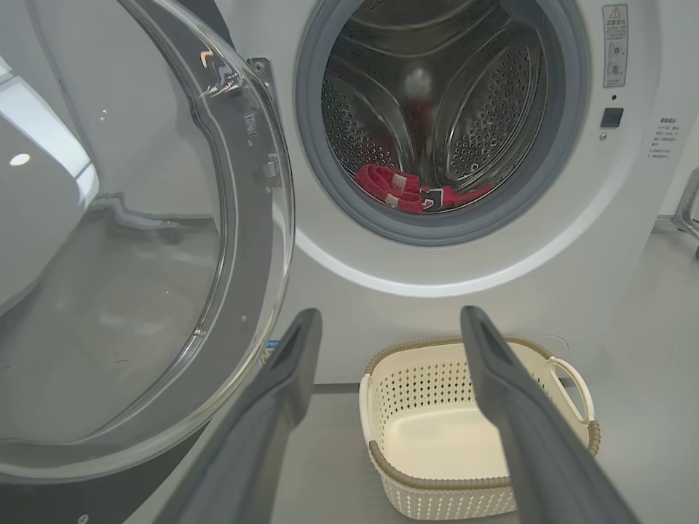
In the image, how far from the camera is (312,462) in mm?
506

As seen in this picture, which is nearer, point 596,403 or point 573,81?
point 573,81

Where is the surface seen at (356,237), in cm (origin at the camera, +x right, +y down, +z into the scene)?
(0.9, -3.1, 46.7)

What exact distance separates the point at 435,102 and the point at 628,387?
593 mm

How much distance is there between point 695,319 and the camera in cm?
68.4

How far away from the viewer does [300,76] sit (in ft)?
1.192

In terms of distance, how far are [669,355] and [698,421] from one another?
0.145 meters

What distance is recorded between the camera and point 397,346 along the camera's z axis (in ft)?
1.670

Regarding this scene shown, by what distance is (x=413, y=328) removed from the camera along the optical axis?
1.703ft

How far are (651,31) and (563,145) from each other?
0.410ft

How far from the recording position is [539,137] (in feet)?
1.290

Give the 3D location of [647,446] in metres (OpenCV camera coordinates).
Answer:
(0.428, 0.268, 0.477)

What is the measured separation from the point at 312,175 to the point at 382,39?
347 millimetres

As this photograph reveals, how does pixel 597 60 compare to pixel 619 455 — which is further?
pixel 619 455

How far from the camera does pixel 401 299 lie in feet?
1.615

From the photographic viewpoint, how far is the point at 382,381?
519mm

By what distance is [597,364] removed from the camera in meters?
0.604

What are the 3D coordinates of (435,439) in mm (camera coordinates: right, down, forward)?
(123, 257, 516)

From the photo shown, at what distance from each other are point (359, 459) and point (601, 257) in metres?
0.420

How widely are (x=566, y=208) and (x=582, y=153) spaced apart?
0.067 m

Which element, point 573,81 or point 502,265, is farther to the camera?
point 502,265
